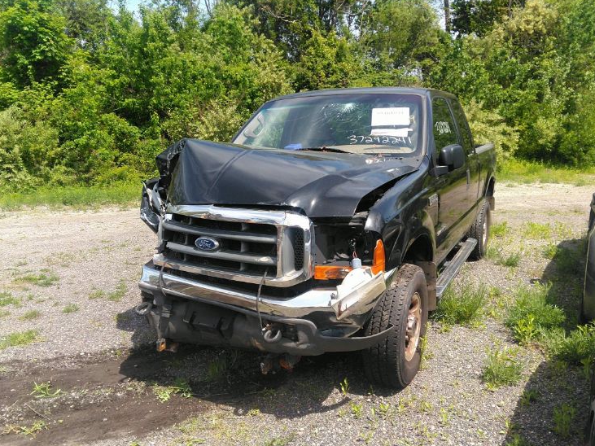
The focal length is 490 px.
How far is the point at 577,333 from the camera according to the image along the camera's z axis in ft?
13.1

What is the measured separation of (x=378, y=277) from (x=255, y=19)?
2242cm

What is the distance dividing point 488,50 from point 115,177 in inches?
608

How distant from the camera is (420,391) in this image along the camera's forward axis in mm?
3522

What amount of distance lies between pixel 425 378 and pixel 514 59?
60.0ft

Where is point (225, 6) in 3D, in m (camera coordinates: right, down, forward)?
(-2.83, -8.56, 19.68)

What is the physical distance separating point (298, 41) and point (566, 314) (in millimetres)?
24730

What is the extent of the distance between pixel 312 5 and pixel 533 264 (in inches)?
917

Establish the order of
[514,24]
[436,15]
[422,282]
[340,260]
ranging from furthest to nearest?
[436,15] → [514,24] → [422,282] → [340,260]

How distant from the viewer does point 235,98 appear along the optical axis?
53.5 ft

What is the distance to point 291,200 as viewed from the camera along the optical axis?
301 centimetres

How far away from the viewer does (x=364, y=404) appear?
3.36 metres

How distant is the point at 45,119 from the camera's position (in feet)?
50.6

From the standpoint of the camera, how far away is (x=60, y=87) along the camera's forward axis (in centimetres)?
1784

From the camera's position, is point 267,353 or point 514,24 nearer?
point 267,353

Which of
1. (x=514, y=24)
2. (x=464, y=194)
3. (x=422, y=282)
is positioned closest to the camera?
(x=422, y=282)

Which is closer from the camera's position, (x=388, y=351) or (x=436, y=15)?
(x=388, y=351)

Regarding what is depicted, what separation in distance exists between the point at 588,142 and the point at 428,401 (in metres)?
18.1

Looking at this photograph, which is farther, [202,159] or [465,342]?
[465,342]

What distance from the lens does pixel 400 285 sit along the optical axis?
3.39 meters

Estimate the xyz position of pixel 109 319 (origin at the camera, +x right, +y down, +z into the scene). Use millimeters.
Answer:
(-1909, 980, 4957)

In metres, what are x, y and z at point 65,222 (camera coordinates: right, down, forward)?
(-4.76, -0.01, 10.06)

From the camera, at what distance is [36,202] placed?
12.1 metres
